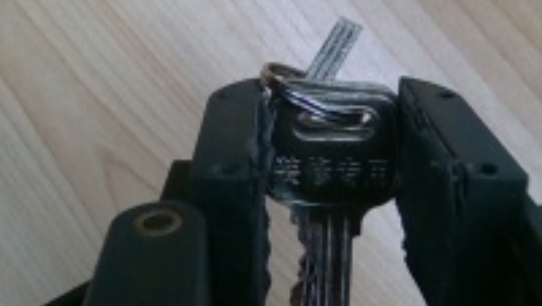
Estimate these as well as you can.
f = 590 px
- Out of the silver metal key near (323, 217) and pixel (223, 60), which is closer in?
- The silver metal key near (323, 217).
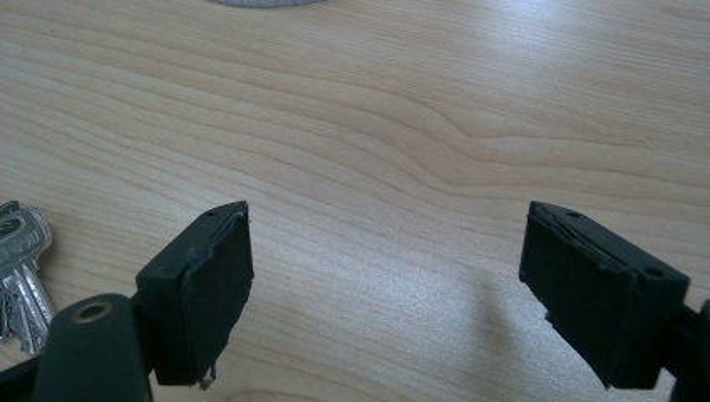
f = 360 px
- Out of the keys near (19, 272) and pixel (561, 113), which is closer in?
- The keys near (19, 272).
